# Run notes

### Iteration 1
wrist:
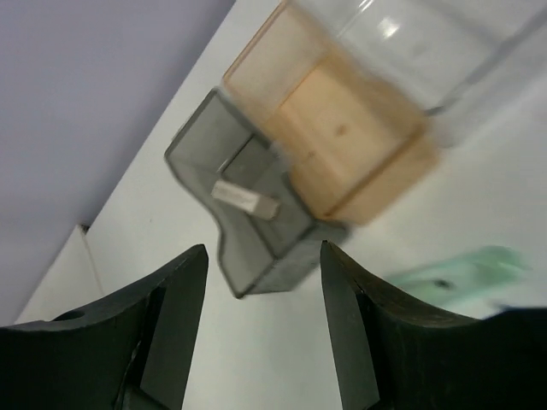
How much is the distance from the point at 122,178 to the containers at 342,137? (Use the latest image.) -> About 0.326 metres
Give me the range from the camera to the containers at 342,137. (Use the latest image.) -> About 0.272 metres

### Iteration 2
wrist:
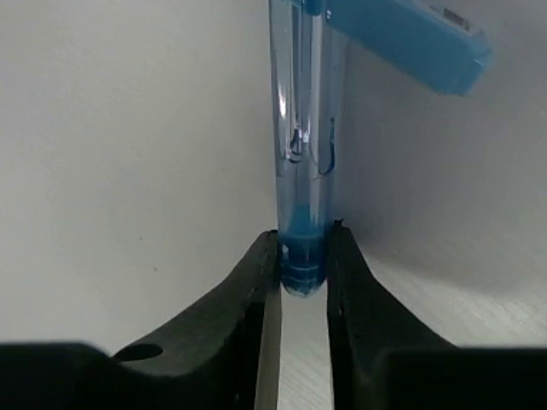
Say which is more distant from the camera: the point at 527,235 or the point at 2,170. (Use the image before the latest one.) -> The point at 2,170

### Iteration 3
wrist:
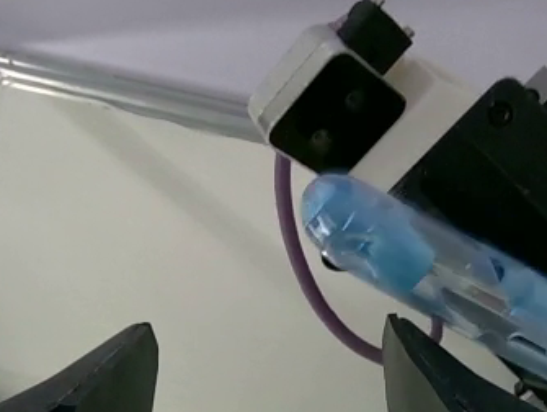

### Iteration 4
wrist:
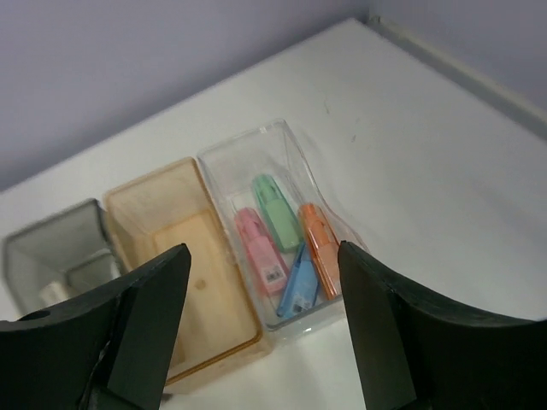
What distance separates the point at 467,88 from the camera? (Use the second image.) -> About 0.103 metres
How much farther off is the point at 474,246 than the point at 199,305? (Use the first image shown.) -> About 0.069 metres
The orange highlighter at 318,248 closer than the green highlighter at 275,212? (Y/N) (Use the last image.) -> Y
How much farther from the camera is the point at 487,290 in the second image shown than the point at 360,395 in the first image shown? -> 0.055 metres
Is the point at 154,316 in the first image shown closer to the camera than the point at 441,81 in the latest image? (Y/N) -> Y
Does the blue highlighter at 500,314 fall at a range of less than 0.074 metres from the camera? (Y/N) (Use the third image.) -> N
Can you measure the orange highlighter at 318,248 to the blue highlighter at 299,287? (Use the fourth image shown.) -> About 0.032 metres
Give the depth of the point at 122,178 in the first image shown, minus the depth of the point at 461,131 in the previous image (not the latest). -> 0.259 metres
